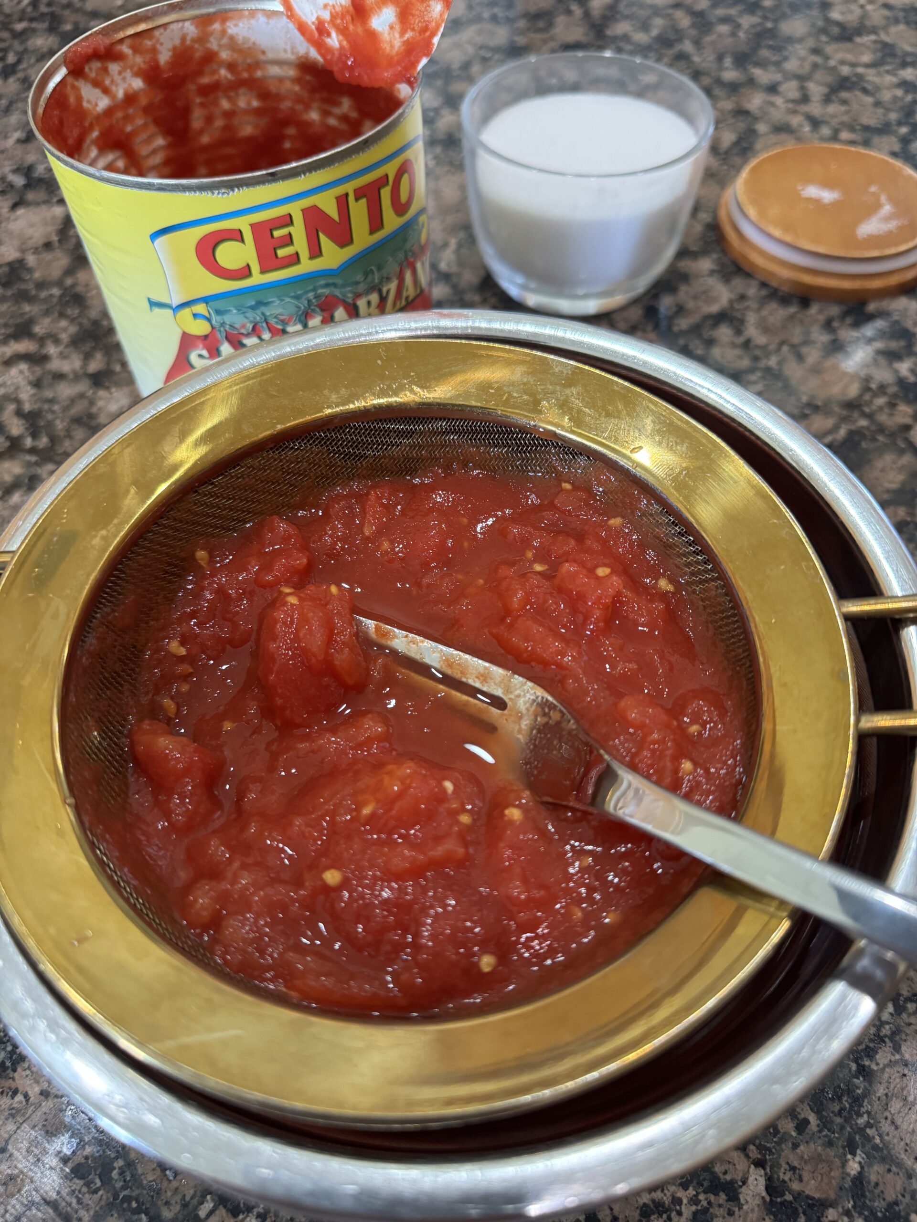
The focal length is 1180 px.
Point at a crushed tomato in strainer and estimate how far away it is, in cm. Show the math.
Position in the image: (370, 759)
Endpoints: (72, 788), (742, 632)
Size in the image = √((742 − 72)² + (788 − 632)²) = 688 px
Real size ≈ 16.5 cm
Depth = focal length × real size ÷ size in the image = 1180 × 16.5 ÷ 688 = 28.3 cm
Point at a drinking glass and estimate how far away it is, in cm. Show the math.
Position in the image: (581, 210)
Endpoints: (554, 310), (610, 54)
Size in the image = √((610 − 554)² + (310 − 54)²) = 262 px
Real size ≈ 8.6 cm
Depth = focal length × real size ÷ size in the image = 1180 × 8.6 ÷ 262 = 38.7 cm
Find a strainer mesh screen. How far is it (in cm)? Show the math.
Position in the image: (282, 496)
Endpoints: (68, 682), (620, 467)
Size in the image = √((620 − 68)² + (682 − 467)²) = 592 px
Real size ≈ 15.2 cm
Depth = focal length × real size ÷ size in the image = 1180 × 15.2 ÷ 592 = 30.3 cm
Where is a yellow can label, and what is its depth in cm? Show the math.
Position in the image: (256, 254)
Endpoints: (101, 284), (424, 217)
Size in the image = √((424 − 101)² + (284 − 217)²) = 330 px
Real size ≈ 8.7 cm
Depth = focal length × real size ÷ size in the image = 1180 × 8.7 ÷ 330 = 31.1 cm
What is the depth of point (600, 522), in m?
0.314
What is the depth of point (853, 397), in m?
0.385
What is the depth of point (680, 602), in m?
0.301
